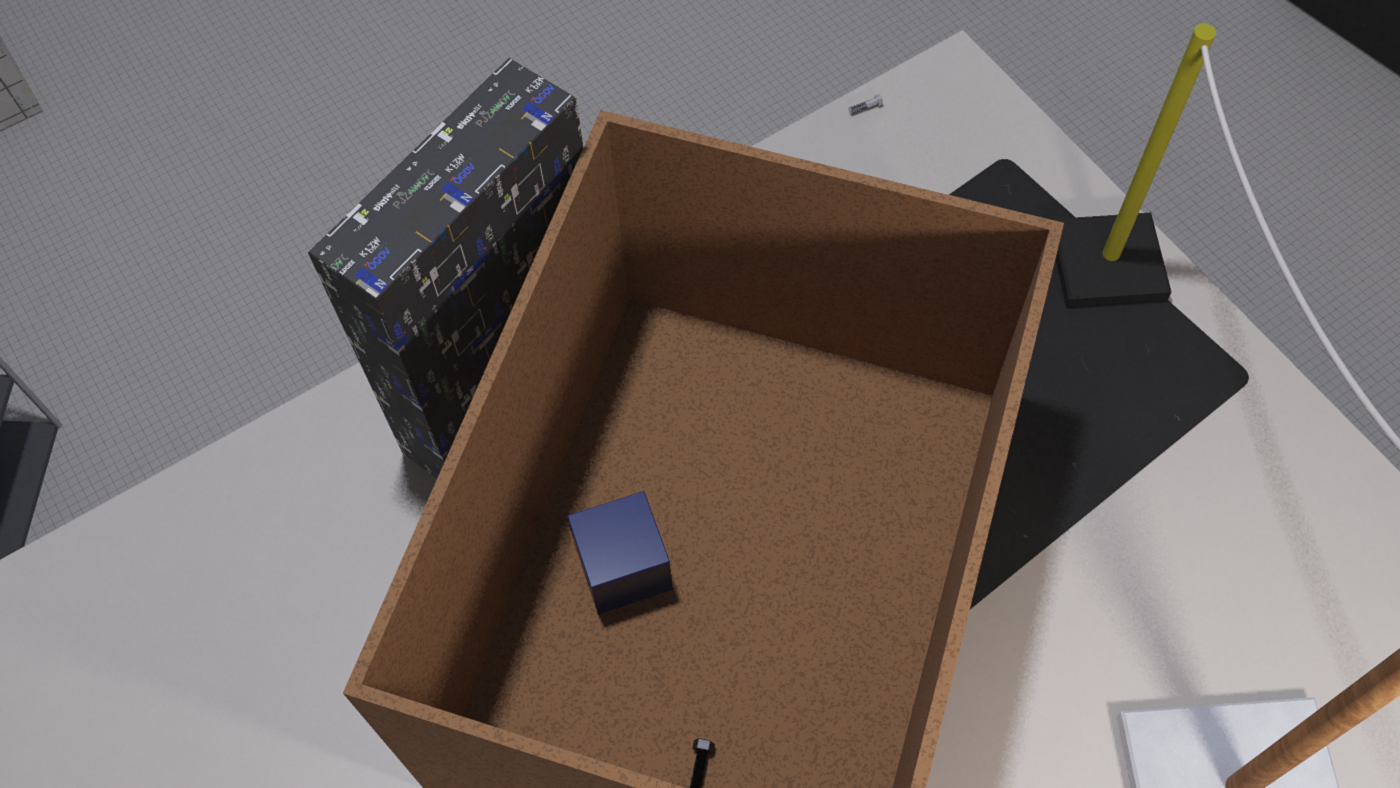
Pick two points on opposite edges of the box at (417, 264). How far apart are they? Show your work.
Real size ~ 22.5 cm
Endpoints: (367, 378), (508, 58)
Size in pixels = sqrt((508 - 367)**2 + (378 - 58)**2) = 350 px
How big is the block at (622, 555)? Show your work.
Real size ~ 7.1 cm
Endpoints: (605, 503), (638, 600)
Size in pixels = sqrt((638 - 605)**2 + (600 - 503)**2) = 102 px
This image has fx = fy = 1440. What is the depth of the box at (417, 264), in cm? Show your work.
Distance from the camera = focal length * real size / size in pixels = 1440 * 22.5 / 350 = 92.6 cm
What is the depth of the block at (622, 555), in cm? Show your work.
Distance from the camera = focal length * real size / size in pixels = 1440 * 7.1 / 102 = 100.2 cm
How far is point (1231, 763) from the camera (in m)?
0.925
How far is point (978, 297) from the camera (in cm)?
96.0
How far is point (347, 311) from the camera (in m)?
0.861
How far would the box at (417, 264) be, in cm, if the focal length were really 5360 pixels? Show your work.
Distance from the camera = focal length * real size / size in pixels = 5360 * 22.5 / 350 = 344.6 cm
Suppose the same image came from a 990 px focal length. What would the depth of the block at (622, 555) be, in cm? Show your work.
Distance from the camera = focal length * real size / size in pixels = 990 * 7.1 / 102 = 68.9 cm
